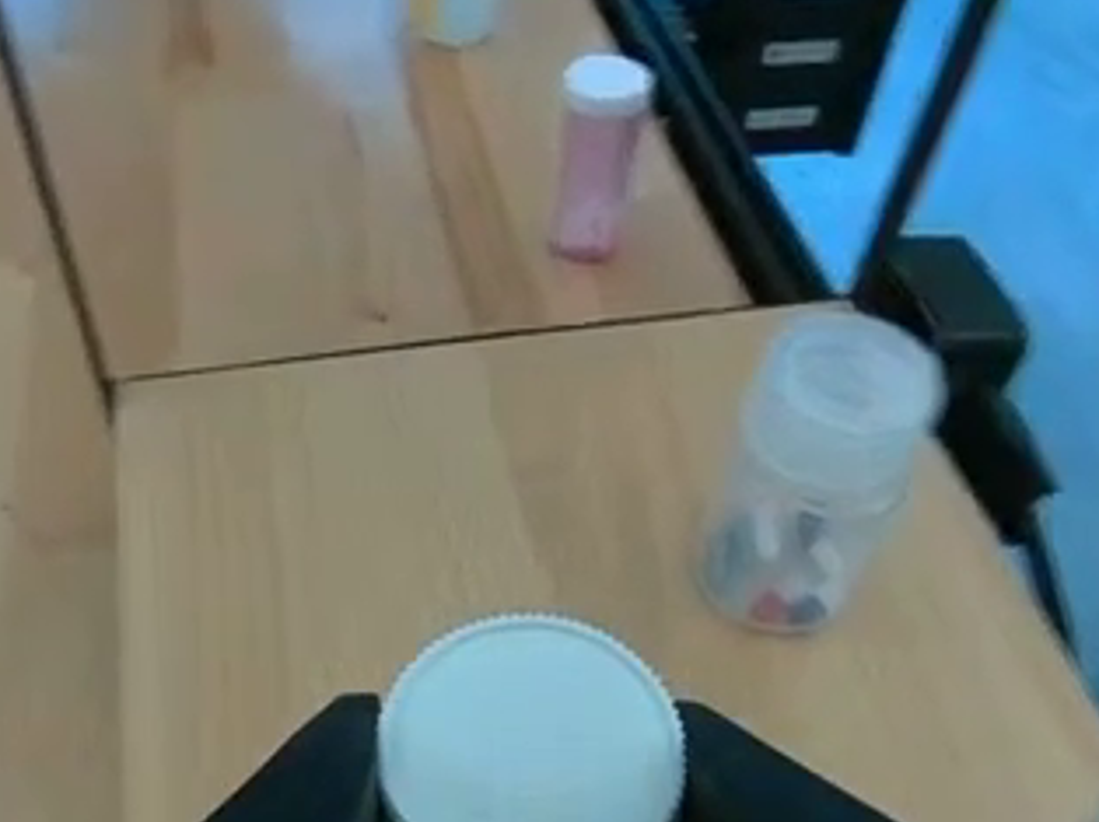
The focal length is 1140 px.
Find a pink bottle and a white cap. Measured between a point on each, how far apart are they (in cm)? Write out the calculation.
Pink bottle: pixel (607, 85), depth: about 34.7 cm
White cap: pixel (530, 725), depth: about 9.9 cm
Gap across the image: about 17.0 cm
Depth gap = 34.7 - 9.9 = 24.8 cm
Distance = sqrt(gap across the image^2 + depth gap^2) = sqrt(17.0^2 + 24.8^2) = 30.1 cm
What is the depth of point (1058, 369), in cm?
151.0
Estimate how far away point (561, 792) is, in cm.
9.5
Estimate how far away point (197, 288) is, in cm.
37.9
